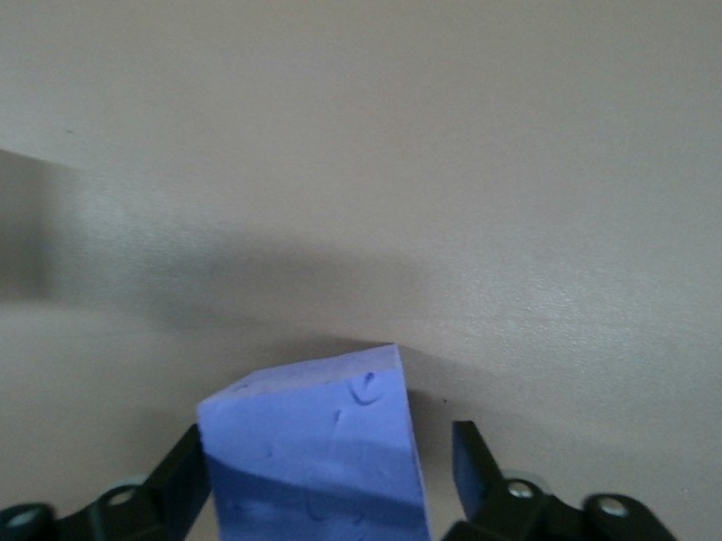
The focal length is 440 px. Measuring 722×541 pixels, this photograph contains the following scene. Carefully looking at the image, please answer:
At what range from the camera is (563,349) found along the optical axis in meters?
0.186

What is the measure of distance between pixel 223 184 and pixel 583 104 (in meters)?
0.163

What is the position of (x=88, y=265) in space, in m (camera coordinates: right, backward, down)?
(-0.124, -0.196, -0.003)

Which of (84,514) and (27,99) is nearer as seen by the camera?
(84,514)

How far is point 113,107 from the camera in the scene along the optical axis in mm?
198

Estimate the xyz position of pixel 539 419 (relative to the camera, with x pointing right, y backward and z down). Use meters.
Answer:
(0.075, -0.185, 0.063)

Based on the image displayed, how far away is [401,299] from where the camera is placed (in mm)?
190

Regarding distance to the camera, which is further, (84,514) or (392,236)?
(392,236)

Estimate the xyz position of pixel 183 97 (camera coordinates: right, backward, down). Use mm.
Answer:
(-82, -197, -80)

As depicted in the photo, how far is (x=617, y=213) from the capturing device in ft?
0.615

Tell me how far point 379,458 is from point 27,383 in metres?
0.171

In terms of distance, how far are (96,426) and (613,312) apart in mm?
232

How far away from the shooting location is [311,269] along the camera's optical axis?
19.2 centimetres

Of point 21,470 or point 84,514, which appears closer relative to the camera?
point 84,514

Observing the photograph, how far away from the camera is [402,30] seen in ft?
0.639

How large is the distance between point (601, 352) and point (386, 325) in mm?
93

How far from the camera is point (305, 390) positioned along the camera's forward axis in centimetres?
12.9

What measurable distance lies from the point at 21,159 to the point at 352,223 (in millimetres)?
155

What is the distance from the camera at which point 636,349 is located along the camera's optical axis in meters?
0.185

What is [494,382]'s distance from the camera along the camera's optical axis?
186 millimetres

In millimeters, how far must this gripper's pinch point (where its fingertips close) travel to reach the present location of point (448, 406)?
52

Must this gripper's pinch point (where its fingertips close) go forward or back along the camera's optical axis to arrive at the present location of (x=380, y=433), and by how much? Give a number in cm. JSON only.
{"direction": "back", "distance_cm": 4.0}

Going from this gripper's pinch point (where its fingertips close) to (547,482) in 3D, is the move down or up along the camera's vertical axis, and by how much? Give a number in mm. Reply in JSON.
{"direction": "down", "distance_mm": 30}

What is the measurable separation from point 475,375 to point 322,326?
6.9cm

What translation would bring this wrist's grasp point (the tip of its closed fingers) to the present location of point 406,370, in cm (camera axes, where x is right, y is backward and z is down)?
(2.9, -2.4, -1.8)
